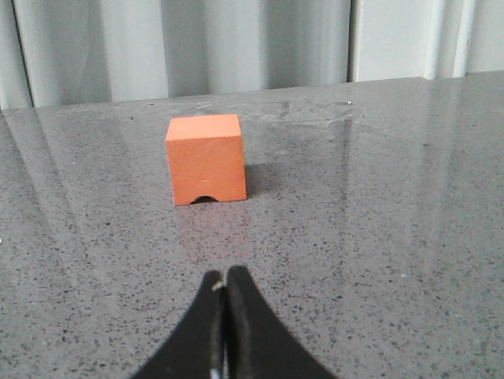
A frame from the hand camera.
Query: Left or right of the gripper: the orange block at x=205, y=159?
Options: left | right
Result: left
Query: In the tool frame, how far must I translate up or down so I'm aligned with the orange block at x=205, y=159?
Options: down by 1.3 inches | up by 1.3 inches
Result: down by 1.3 inches
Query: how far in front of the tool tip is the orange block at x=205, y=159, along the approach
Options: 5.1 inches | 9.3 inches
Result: 9.3 inches
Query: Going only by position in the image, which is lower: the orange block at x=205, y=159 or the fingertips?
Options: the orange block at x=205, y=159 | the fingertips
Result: the fingertips
